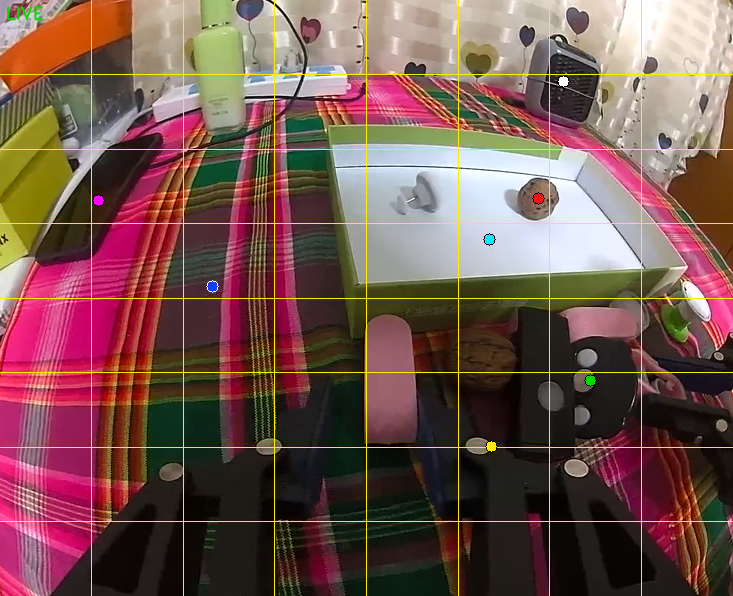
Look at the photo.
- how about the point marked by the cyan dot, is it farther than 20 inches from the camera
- No.
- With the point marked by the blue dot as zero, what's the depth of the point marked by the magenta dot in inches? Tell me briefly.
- Around 1.3 inches, I think.
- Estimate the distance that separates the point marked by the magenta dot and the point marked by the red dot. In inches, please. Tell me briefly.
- Around 13.2 inches.
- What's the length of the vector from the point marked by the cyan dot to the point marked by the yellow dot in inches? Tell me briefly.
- Roughly 5.7 inches.
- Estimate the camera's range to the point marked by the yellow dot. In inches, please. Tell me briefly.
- It's roughly 3.0 inches from the lens.
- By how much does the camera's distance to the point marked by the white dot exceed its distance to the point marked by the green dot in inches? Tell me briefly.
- That's about 8.5 inches.
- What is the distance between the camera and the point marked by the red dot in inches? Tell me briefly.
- Maybe 7.7 inches.
